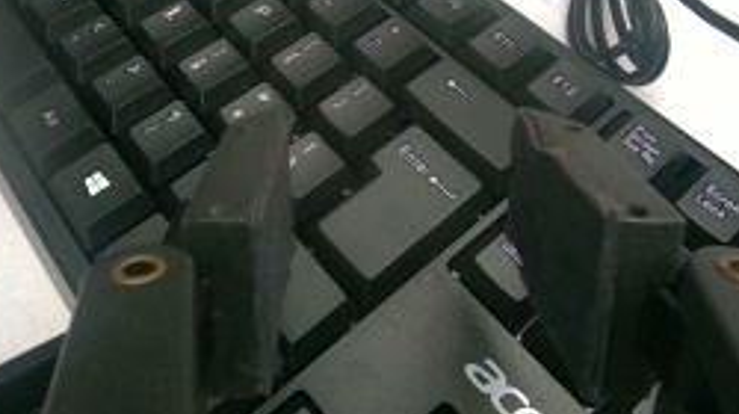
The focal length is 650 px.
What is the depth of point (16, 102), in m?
0.158
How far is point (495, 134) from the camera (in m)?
0.146
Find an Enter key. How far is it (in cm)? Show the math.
Pixel: (415, 187)
Edge pixels: (337, 266), (453, 161)
Apparent size = sqrt((453 - 337)^2 + (266 - 161)^2) = 156 px
Actual size ≈ 3.4 cm
Distance = focal length * actual size / apparent size = 650 * 3.4 / 156 = 14.2 cm
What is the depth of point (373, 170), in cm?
14.2
